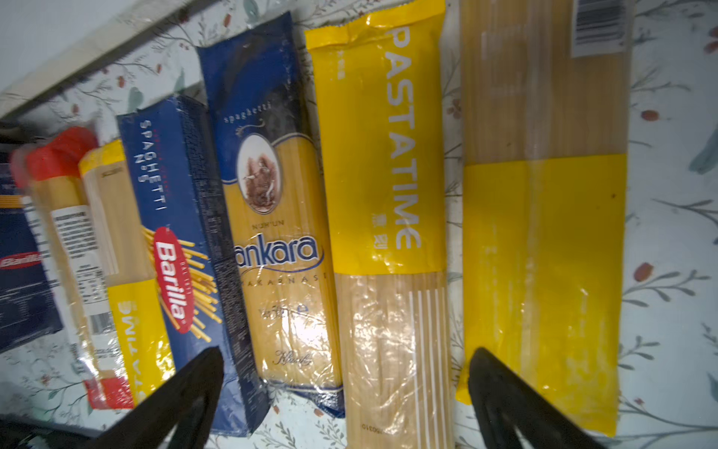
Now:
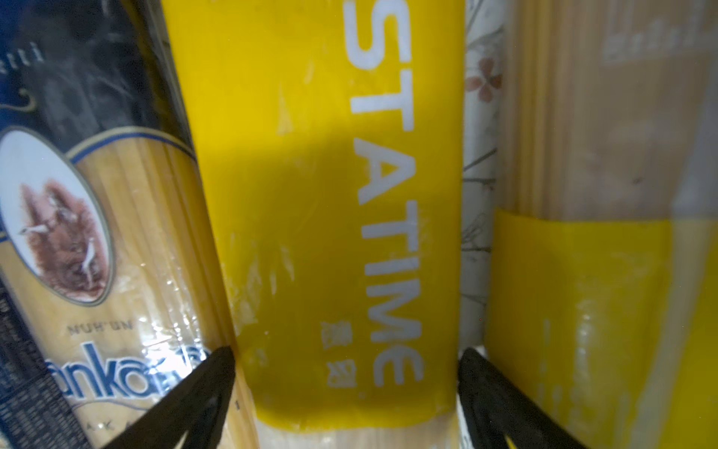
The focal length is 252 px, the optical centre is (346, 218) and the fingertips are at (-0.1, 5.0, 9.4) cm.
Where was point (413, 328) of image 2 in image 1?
[414, 219]
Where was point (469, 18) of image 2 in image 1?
[446, 82]
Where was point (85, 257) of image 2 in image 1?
[268, 189]
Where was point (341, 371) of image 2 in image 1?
[380, 240]
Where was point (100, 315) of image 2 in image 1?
[269, 218]
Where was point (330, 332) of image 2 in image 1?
[376, 219]
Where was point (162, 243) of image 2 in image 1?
[301, 183]
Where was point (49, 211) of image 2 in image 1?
[257, 168]
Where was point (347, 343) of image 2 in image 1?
[384, 225]
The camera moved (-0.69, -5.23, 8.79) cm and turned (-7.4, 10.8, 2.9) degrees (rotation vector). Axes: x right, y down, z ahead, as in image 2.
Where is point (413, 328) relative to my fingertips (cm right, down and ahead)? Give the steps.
Same point in image 1: (414, 219)
Lens distortion: small
Corrected for the turn = (414, 219) rotated by (7.4, -10.8, -2.9) degrees = (364, 185)
Shift in y = 185 - 328 = -143 px
Pixels from centre = 185 - 218 = -33 px
Depth = (focal length * move down - pixels from centre * move ahead) / shift = (252 * (-5.23) - (-33) * 8.79) / (-143) = (-1317.96 - (-290.07)) / (-143) = -1027.89 / (-143) = 7.2 cm
Right of the camera ~ 1.9 cm
Down from the camera ~ 2.9 cm
Offset = (right, down, depth) - fingertips = (1.9, 2.9, 7.2) - (-0.1, 5.0, 9.4) = (2.0, -2.1, -2.2) cm
Between the fingers? no
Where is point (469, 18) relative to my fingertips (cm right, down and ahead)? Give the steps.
Same point in image 1: (446, 82)
Lens distortion: small
Corrected for the turn = (446, 82) rotated by (7.4, -10.8, -2.9) degrees = (392, 42)
Shift in x = 392 - 469 = -77 px
Pixels from centre = 392 - 346 = 46 px
Depth = (focal length * move right - pixels from centre * move ahead) / shift = (252 * (-0.69) - 46 * 8.79) / (-77) = (-173.88 - 404.34) / (-77) = -578.22 / (-77) = 7.5 cm
Right of the camera ~ 3.7 cm
Down from the camera ~ -5.6 cm
Offset = (right, down, depth) - fingertips = (3.7, -5.6, 7.5) - (-0.1, 5.0, 9.4) = (3.8, -10.6, -1.9) cm
Between the fingers? no
